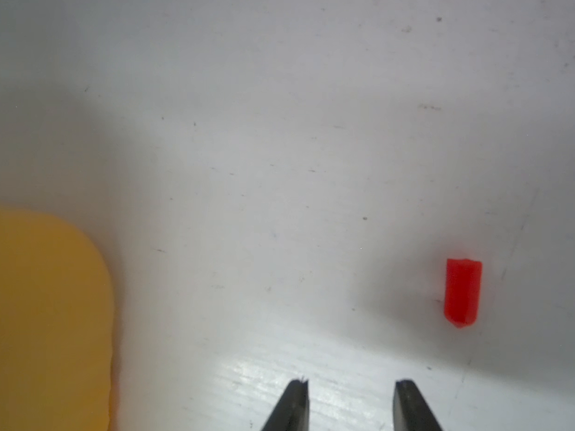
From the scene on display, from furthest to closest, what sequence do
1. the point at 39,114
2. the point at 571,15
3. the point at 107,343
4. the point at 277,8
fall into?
1. the point at 39,114
2. the point at 107,343
3. the point at 277,8
4. the point at 571,15

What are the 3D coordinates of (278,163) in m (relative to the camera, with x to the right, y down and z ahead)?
(-0.003, -0.021, 0.137)

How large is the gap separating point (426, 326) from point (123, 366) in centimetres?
14.3

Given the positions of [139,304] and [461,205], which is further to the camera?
[139,304]

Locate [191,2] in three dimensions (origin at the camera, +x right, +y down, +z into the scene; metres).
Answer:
(-0.041, -0.088, 0.151)

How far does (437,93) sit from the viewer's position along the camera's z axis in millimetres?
114

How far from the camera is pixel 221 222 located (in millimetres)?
146

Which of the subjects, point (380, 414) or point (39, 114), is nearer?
point (380, 414)

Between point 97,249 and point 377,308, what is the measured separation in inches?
5.29

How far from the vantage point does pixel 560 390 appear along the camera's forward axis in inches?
3.92

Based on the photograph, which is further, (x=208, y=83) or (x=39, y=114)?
(x=39, y=114)

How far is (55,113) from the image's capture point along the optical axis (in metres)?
0.176

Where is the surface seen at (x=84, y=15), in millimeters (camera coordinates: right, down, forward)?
(-94, -89, 170)

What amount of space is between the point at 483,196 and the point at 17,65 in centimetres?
22.8

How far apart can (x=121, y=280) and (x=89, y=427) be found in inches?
2.25

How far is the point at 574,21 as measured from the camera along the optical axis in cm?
9.8

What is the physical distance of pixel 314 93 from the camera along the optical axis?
0.430 ft

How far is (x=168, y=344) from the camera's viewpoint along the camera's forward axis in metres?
0.157

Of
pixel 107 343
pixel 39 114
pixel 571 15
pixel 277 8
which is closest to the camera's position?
pixel 571 15

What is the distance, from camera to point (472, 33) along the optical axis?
0.110 m

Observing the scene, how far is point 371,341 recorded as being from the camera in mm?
124

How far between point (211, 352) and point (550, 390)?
0.459ft
